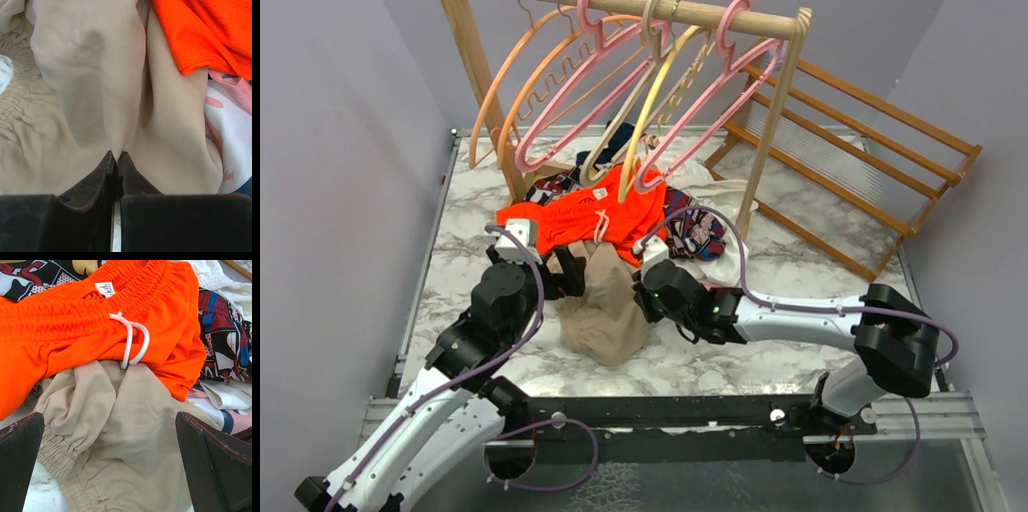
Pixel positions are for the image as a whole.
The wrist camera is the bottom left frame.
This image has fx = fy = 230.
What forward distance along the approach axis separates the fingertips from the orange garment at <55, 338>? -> About 13.8 cm.
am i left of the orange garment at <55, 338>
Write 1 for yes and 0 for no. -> 0
